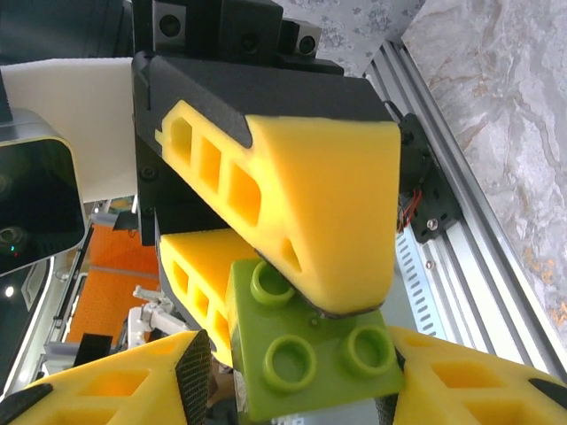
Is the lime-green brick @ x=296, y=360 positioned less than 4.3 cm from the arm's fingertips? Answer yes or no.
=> Yes
